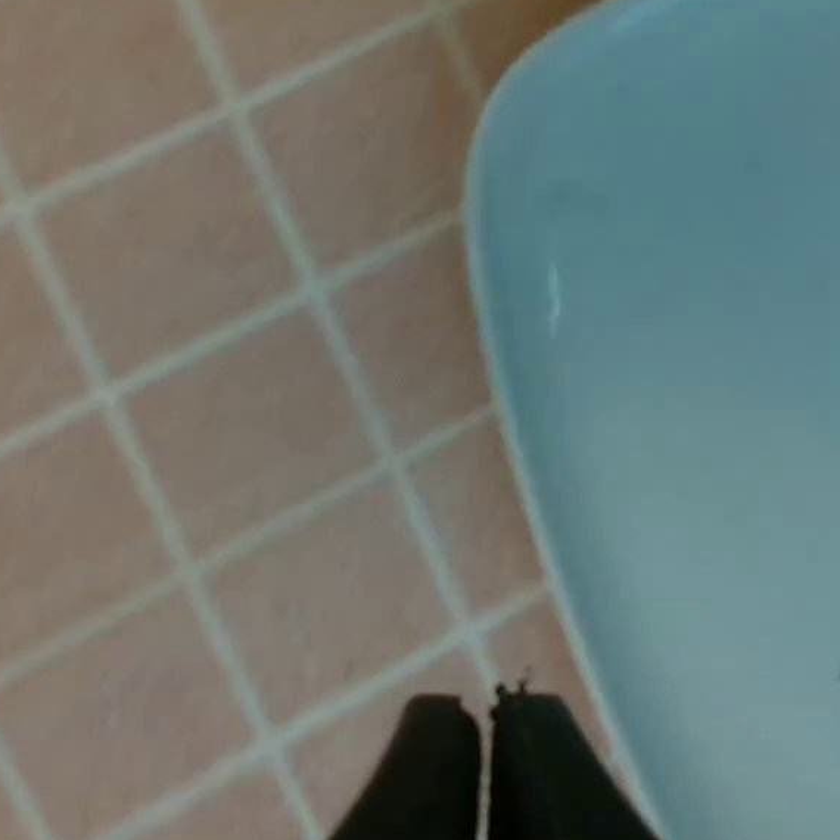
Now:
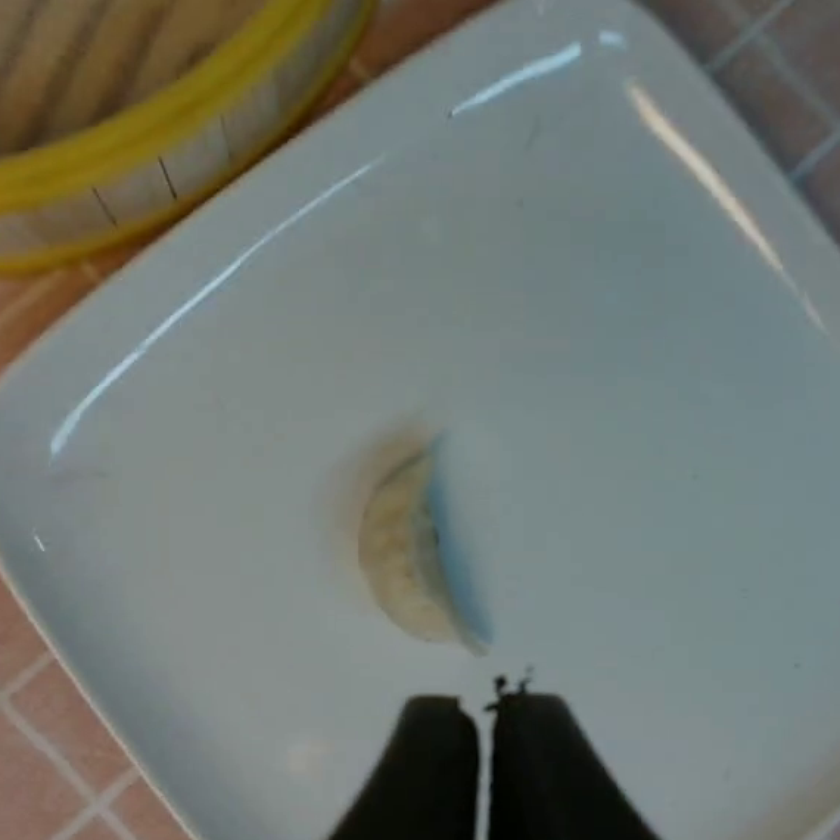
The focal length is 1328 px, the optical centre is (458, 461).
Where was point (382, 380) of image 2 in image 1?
out of view
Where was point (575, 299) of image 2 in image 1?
out of view
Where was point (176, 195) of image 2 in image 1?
out of view
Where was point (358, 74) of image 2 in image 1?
out of view
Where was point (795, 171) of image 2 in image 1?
out of view
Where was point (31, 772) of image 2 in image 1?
[402, 560]
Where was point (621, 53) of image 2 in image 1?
out of view
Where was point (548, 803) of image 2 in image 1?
on the gripper
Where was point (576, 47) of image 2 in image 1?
out of view
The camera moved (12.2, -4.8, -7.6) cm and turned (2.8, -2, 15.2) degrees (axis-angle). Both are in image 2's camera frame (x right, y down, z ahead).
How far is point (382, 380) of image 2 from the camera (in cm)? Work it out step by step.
Match in image 1: out of view, so can't triangulate
Depth by eye ≈ 37.6 cm
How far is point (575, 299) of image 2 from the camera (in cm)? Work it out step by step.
Match in image 1: out of view, so can't triangulate
Depth by eye ≈ 38.4 cm
